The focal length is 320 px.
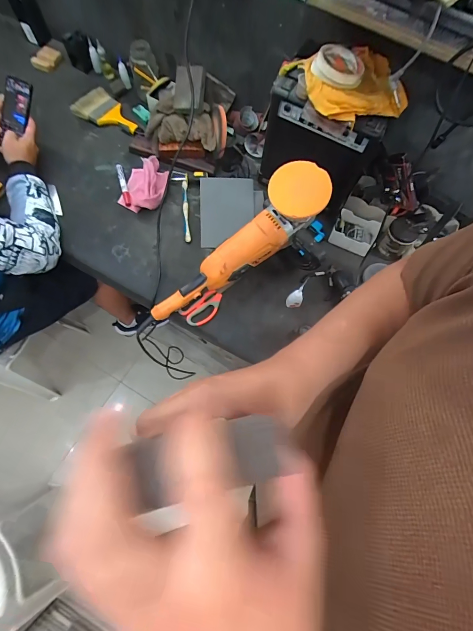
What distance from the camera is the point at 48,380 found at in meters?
1.324

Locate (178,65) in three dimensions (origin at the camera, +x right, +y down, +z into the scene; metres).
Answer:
(-0.159, -0.684, 0.864)

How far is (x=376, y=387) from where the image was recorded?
10.28 inches

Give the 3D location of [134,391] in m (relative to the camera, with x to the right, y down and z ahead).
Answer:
(-0.451, 0.335, 1.395)

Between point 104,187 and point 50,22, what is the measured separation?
0.678 m

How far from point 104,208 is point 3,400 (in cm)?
100.6

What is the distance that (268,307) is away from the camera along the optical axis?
757 millimetres

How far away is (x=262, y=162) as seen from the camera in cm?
85.4

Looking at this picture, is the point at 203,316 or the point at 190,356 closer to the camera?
the point at 203,316

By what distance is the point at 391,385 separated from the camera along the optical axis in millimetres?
245

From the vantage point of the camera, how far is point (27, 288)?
35.73 inches

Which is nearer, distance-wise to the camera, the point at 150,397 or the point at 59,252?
the point at 59,252

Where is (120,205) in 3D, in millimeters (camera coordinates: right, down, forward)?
(-305, -288, 830)

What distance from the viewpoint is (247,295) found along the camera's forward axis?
2.506 ft

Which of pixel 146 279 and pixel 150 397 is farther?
pixel 150 397

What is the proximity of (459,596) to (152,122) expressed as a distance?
1.018 metres

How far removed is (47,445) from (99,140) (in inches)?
46.99

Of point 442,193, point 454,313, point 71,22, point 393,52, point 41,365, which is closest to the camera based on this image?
point 454,313

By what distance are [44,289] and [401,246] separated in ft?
3.241

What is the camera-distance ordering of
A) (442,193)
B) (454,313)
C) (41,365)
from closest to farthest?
1. (454,313)
2. (442,193)
3. (41,365)

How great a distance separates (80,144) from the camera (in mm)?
917

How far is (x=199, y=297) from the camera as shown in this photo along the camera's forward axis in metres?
0.724

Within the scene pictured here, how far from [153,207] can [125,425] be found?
1.010m
